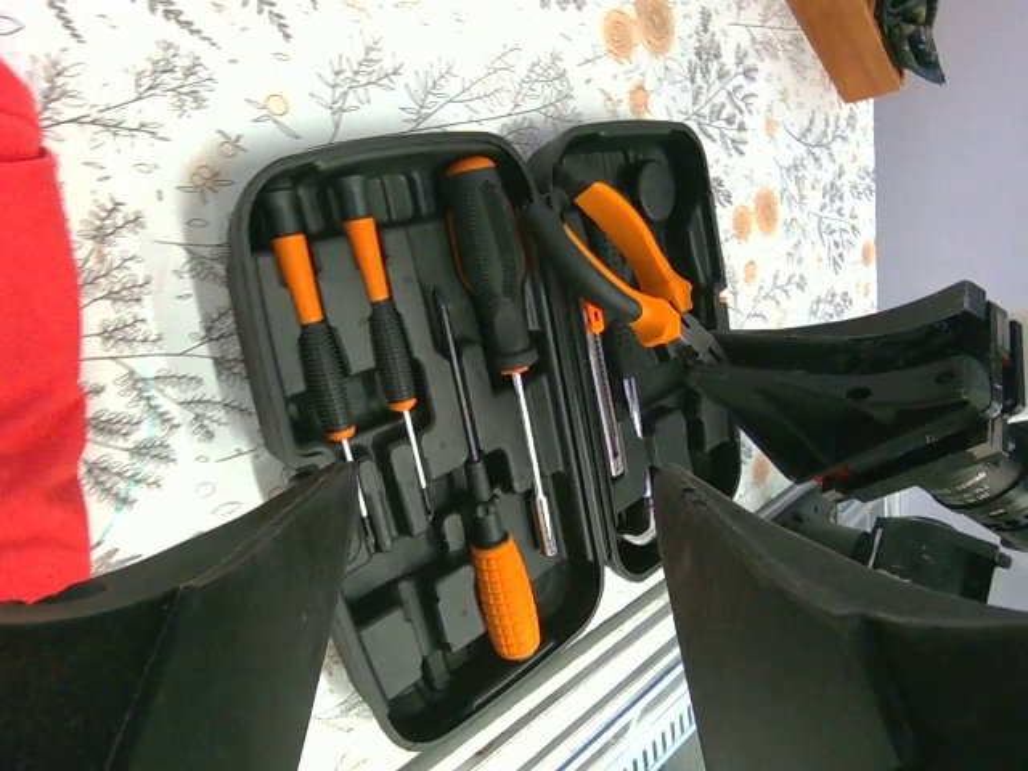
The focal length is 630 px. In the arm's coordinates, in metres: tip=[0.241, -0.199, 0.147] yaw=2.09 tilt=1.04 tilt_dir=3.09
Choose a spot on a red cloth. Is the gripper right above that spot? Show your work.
Red cloth: pixel (44, 529)
Going straight down, the gripper lands at: (304, 429)
Offset right in the image ≈ -0.078 m
Offset up in the image ≈ -0.026 m
Image right, in the arm's axes = (cos(yaw), sin(yaw)) = (cos(2.09), sin(2.09)) = (-0.496, 0.868)
Image up, in the arm's axes = (-sin(yaw), cos(yaw)) = (-0.868, -0.496)
Move = offset right × image right + offset up × image up = -0.078 × (-0.496, 0.868) + (-0.026) × (-0.868, -0.496) = (0.061, -0.055) m
New position = tip + move = (0.241, -0.199) + (0.061, -0.055) = (0.302, -0.254) m
Distance to move = √(0.061² + (-0.055)²) = 0.082 m
Lined up (within 0.02 m)? 0.082 ≥ 0.02, so no
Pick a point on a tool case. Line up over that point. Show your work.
Tool case: pixel (426, 670)
Going straight down, the gripper lands at: (304, 429)
Offset right in the image ≈ 0.065 m
Offset up in the image ≈ -0.122 m
Image right, in the arm's axes = (cos(yaw), sin(yaw)) = (cos(2.09), sin(2.09)) = (-0.496, 0.868)
Image up, in the arm's axes = (-sin(yaw), cos(yaw)) = (-0.868, -0.496)
Move = offset right × image right + offset up × image up = 0.065 × (-0.496, 0.868) + (-0.122) × (-0.868, -0.496) = (0.074, 0.117) m
New position = tip + move = (0.241, -0.199) + (0.074, 0.117) = (0.315, -0.082) m
Distance to move = √(0.074² + 0.117²) = 0.138 m
Already lined up (within 0.02 m)? 0.138 ≥ 0.02, so no
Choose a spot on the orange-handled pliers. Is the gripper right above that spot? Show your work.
Orange-handled pliers: pixel (654, 309)
Going straight down, the gripper lands at: (304, 429)
Offset right in the image ≈ 0.151 m
Offset up in the image ≈ 0.048 m
Image right, in the arm's axes = (cos(yaw), sin(yaw)) = (cos(2.09), sin(2.09)) = (-0.496, 0.868)
Image up, in the arm's axes = (-sin(yaw), cos(yaw)) = (-0.868, -0.496)
Move = offset right × image right + offset up × image up = 0.151 × (-0.496, 0.868) + 0.048 × (-0.868, -0.496) = (-0.117, 0.107) m
New position = tip + move = (0.241, -0.199) + (-0.117, 0.107) = (0.124, -0.092) m
Distance to move = √((-0.117)² + 0.107²) = 0.159 m
Lined up (within 0.02 m)? 0.159 ≥ 0.02, so no
